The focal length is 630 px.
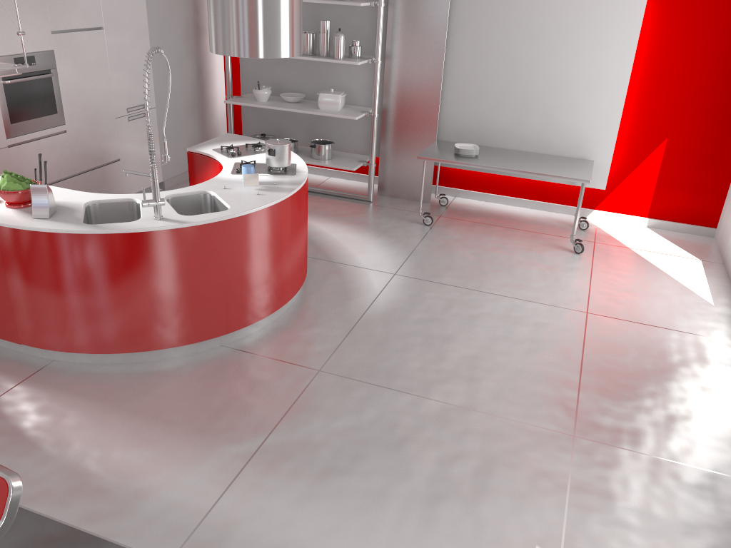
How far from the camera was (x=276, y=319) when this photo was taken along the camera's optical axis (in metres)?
4.39

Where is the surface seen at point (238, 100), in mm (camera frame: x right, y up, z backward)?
(-1324, 1816, -6613)

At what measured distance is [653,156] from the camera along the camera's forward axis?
616cm

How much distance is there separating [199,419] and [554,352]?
2.28m

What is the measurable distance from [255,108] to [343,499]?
5220 millimetres

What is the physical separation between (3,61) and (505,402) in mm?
4294

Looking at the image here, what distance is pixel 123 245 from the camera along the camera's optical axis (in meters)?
3.47

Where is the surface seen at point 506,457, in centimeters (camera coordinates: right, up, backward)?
(72, -94, -324)

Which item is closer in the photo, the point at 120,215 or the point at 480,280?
the point at 120,215

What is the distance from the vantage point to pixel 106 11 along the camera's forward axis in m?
5.52

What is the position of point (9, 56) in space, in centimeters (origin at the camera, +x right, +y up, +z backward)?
(-265, 162, -471)

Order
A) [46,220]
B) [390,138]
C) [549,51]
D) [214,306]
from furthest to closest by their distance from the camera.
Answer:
[390,138] → [549,51] → [214,306] → [46,220]

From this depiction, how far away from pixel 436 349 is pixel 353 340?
1.81 ft

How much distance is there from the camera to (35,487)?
114 inches

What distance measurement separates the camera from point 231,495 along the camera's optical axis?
9.57 feet

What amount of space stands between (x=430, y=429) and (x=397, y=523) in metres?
0.68

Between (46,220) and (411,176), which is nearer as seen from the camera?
(46,220)

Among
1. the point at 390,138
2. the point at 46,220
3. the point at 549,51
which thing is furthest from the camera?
the point at 390,138

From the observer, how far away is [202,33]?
6.87 m

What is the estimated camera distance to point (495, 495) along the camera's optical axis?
2.99m

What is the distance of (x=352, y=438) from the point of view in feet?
10.9

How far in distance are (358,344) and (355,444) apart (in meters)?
0.97

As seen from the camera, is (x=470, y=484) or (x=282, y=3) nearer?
(x=470, y=484)
